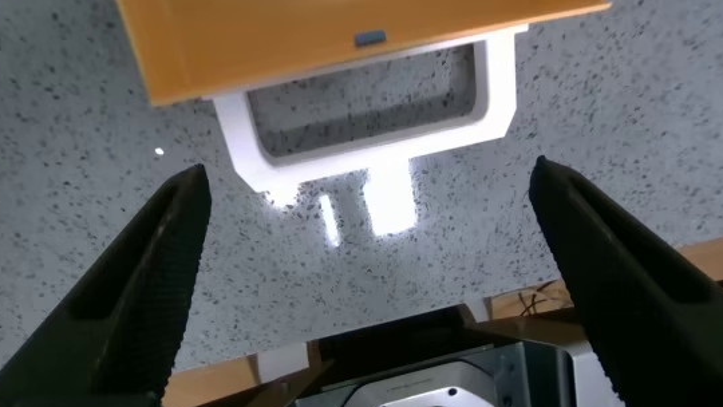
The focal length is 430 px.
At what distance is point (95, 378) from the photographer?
0.061 m

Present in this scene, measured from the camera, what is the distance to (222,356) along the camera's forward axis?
0.287m

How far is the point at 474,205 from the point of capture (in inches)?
10.94

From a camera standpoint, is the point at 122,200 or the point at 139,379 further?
the point at 122,200

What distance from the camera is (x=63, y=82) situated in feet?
0.695

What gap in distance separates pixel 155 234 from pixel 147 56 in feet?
0.373

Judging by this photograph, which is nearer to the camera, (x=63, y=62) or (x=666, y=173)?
(x=63, y=62)

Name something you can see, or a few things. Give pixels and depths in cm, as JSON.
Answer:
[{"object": "handle", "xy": [371, 114], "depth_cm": 24.6}]

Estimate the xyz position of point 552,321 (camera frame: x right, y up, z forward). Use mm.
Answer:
(171, -107, 401)

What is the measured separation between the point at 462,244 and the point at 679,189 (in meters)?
0.152

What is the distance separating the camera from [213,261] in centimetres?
26.2

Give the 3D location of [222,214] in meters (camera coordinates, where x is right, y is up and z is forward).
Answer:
(-0.082, -0.007, 0.252)

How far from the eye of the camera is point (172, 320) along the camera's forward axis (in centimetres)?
8.9

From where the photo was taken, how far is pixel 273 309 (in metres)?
0.281

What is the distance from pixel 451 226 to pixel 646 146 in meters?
0.134

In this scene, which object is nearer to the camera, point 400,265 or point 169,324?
point 169,324

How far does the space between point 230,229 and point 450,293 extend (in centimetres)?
15.2

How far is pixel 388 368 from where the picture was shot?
1.234 ft
